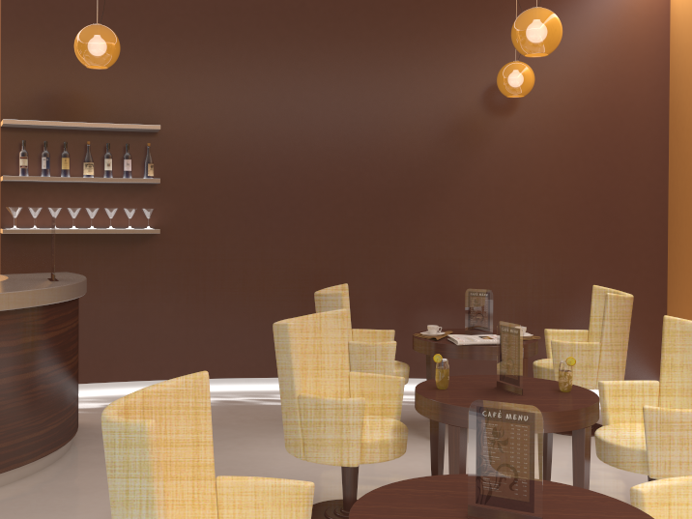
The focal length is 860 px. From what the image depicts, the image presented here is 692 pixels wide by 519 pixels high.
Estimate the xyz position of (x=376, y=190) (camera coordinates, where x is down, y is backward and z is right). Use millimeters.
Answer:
(-606, -7565, 266)

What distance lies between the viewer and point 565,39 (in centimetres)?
743

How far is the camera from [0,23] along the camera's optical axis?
679 centimetres

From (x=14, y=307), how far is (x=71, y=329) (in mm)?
733

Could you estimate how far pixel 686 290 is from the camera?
684 cm

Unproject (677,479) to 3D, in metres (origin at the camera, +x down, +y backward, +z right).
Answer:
(0.72, -2.91, 1.08)

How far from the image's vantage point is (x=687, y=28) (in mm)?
6789

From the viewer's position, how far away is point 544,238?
7535 mm

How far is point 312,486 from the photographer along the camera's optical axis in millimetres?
2764

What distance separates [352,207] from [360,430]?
12.2 ft

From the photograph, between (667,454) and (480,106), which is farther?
(480,106)

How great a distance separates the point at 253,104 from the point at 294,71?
1.53 ft

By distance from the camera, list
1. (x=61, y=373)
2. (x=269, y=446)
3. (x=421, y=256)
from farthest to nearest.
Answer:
(x=421, y=256)
(x=269, y=446)
(x=61, y=373)

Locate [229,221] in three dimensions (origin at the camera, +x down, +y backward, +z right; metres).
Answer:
(-0.33, -7.44, -1.02)

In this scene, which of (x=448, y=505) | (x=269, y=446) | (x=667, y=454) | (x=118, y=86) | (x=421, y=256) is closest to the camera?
(x=448, y=505)

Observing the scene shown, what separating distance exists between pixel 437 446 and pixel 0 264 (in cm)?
412

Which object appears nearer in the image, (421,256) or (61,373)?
(61,373)

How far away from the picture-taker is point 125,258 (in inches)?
285

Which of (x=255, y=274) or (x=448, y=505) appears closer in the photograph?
(x=448, y=505)

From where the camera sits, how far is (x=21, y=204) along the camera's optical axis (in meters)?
6.89

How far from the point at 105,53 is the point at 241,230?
2.40m

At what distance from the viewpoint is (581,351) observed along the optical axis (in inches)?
236

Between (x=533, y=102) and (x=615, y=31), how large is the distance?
90 cm
